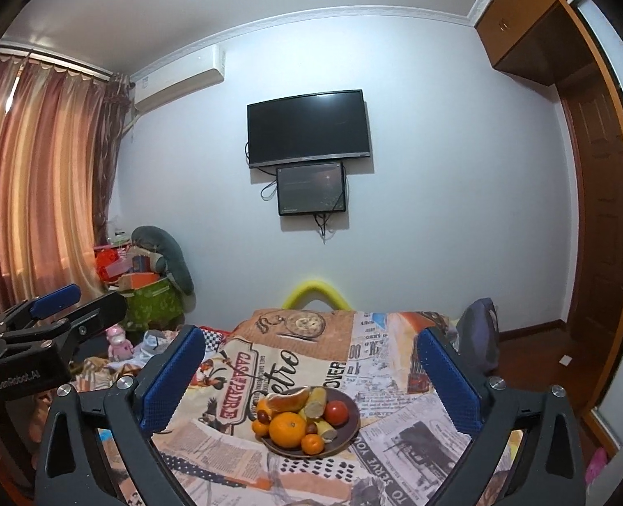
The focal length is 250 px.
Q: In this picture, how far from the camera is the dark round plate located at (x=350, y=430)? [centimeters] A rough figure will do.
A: about 36 centimeters
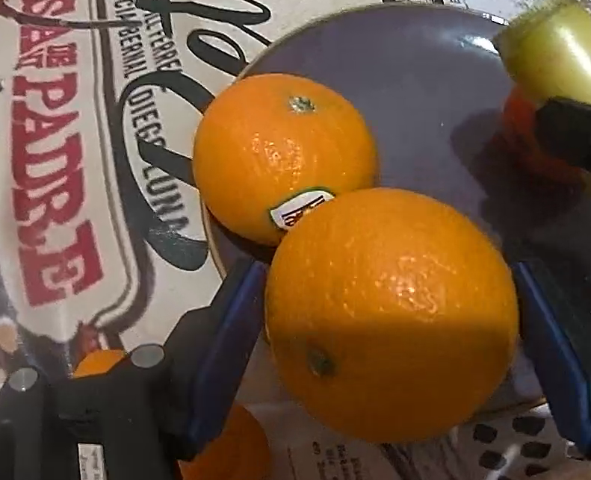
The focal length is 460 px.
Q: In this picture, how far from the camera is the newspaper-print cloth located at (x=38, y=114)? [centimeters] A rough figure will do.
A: about 20 centimeters
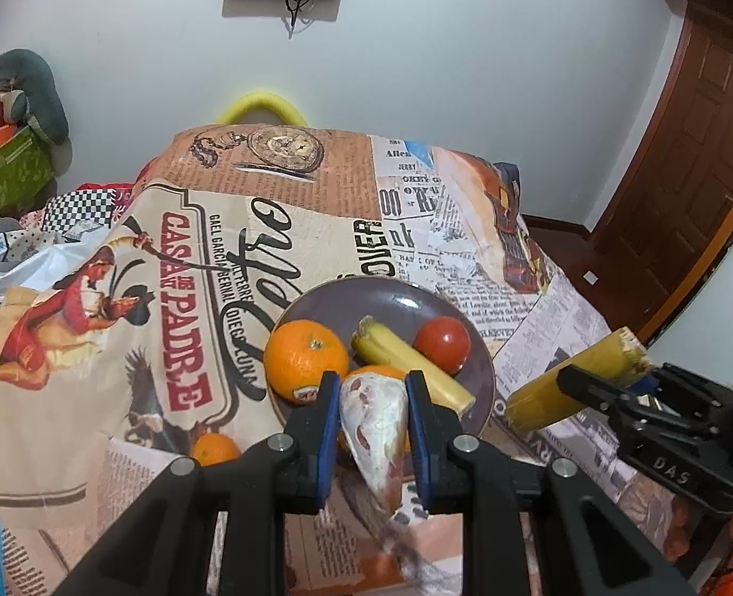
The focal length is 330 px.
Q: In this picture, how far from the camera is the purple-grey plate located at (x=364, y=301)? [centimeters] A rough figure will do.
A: about 31 centimeters
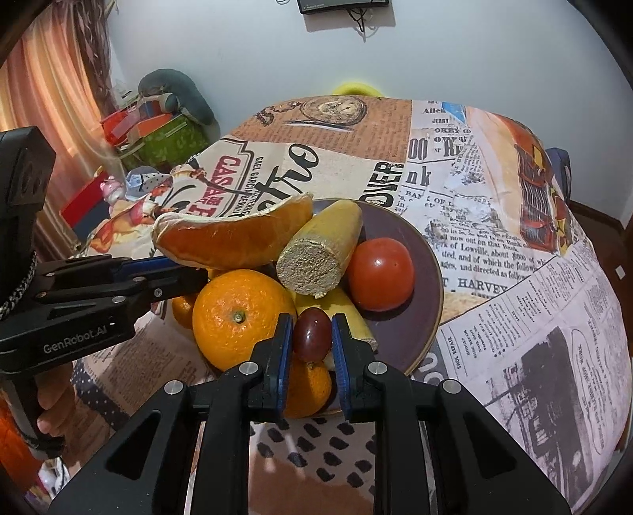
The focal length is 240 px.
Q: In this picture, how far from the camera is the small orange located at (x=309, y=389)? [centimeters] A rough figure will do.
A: about 11 centimeters
